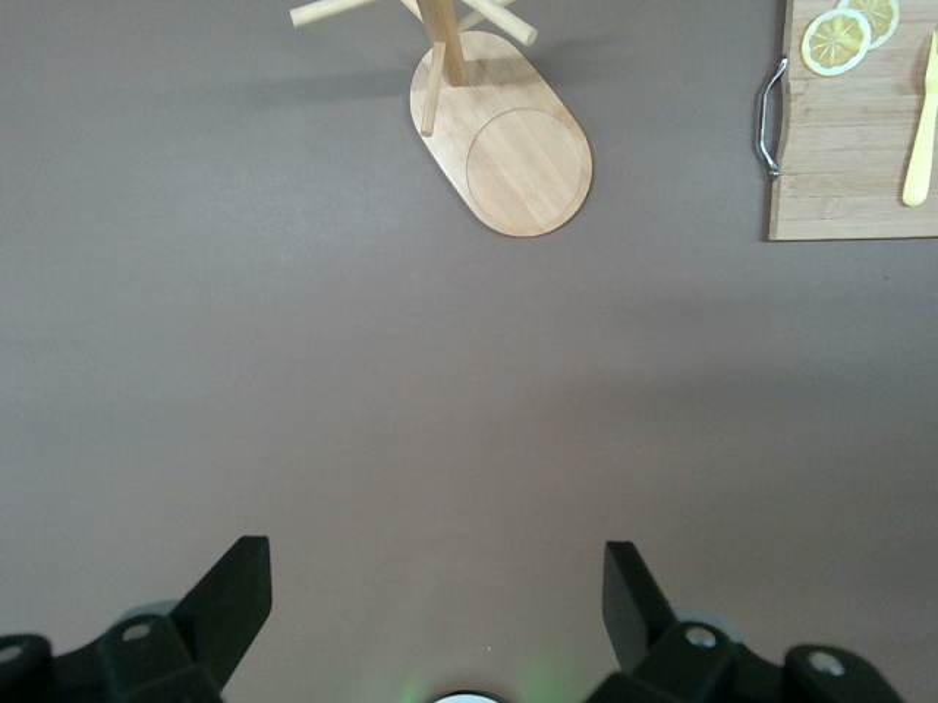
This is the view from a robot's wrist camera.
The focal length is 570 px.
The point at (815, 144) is 1.8 centimetres above the tabletop.
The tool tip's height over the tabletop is 47.0 centimetres.
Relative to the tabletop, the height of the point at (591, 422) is 0.0 centimetres.
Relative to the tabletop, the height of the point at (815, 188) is 1.7 centimetres.
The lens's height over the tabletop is 61.9 centimetres.
